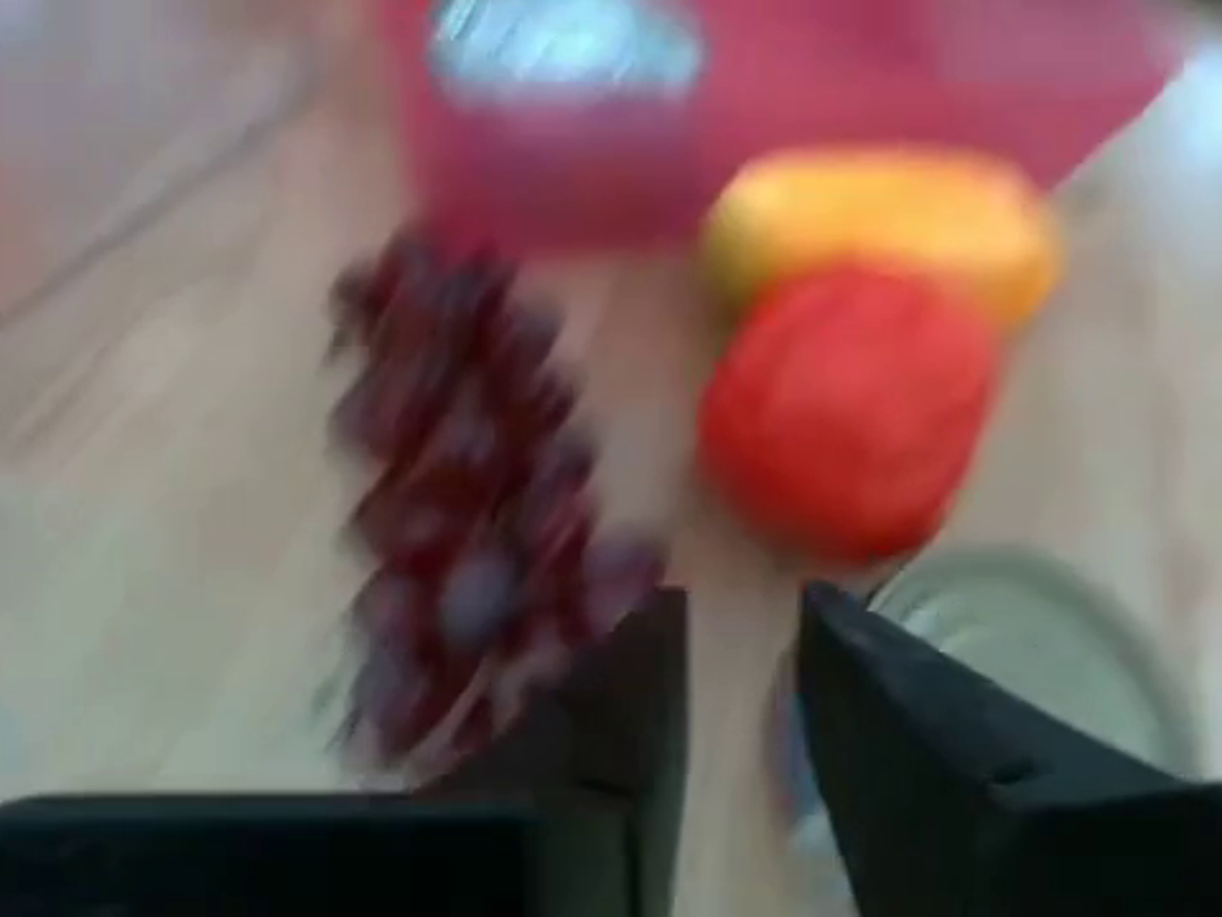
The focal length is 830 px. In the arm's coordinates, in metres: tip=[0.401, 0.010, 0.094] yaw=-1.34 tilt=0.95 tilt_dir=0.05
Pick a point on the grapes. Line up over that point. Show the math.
Grapes: pixel (467, 533)
Where the gripper would land: (607, 775)
Gap right in the image: about -0.038 m
Gap up in the image: about 0.035 m
Image right, in the arm's axes = (cos(yaw), sin(yaw)) = (cos(-1.34), sin(-1.34)) = (0.229, -0.973)
Image up, in the arm's axes = (-sin(yaw), cos(yaw)) = (0.973, 0.229)
Move = gap right * image right + gap up * image up = -0.038 * (0.229, -0.973) + 0.035 * (0.973, 0.229) = (0.025, 0.045) m
Goal = tip + move = (0.401, 0.010) + (0.025, 0.045) = (0.426, 0.055) m
Length of the move = sqrt(0.025^2 + 0.045^2) = 0.051 m
Already lined up (within 0.02 m)? 0.051 >= 0.02, so no
